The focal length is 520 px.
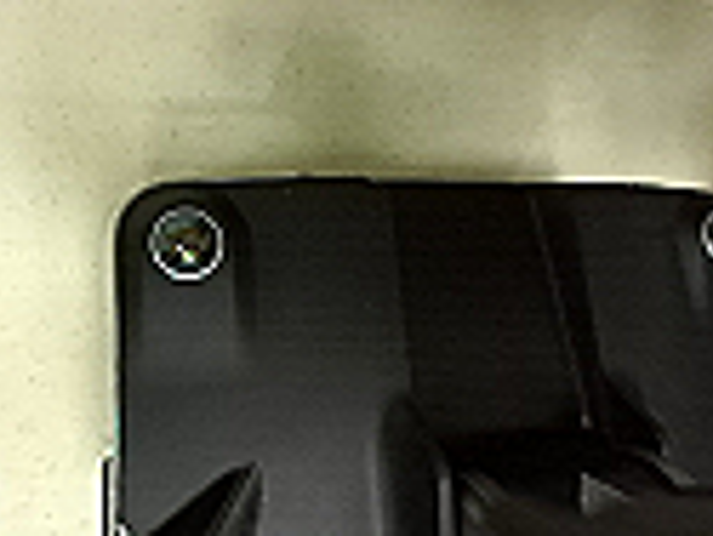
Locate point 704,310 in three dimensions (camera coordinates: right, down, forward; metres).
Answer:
(0.354, 0.044, 0.540)

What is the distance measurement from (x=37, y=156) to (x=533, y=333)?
2.000ft

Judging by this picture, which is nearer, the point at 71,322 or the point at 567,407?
the point at 567,407

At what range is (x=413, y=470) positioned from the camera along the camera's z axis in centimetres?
39.2

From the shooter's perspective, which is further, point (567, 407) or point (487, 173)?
point (487, 173)

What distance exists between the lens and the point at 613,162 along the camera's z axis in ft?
3.01

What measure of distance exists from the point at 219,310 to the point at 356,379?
12.0 cm

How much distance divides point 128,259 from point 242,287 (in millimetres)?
87

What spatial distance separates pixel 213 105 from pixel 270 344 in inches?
16.72

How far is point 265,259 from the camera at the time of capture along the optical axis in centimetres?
41.4

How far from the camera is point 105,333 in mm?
628

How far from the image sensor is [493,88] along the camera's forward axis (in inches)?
33.36

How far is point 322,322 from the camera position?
41.6cm

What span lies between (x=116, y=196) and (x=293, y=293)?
1.181 ft

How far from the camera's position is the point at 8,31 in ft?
2.05

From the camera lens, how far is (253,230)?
1.359 ft

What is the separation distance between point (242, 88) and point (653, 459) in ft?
2.07

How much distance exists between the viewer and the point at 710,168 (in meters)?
0.99

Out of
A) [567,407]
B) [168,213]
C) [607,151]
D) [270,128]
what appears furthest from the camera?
[607,151]

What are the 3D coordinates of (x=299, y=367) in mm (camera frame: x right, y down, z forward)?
(-45, 78, 405)

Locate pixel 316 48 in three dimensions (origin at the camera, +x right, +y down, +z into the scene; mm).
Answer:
(-58, -320, 752)

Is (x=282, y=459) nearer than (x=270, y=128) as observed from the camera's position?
Yes

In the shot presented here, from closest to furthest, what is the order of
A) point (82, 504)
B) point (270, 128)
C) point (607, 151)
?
1. point (82, 504)
2. point (270, 128)
3. point (607, 151)
